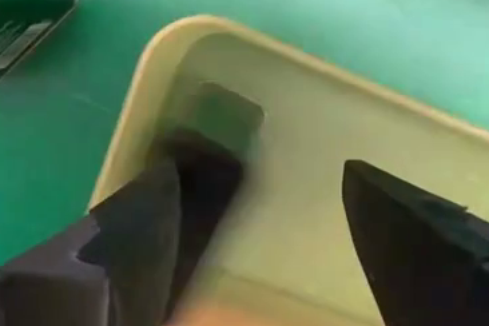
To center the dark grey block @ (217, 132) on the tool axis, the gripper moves 0.014 m left and 0.028 m down.
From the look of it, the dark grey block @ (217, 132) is 0.201 m from the camera.
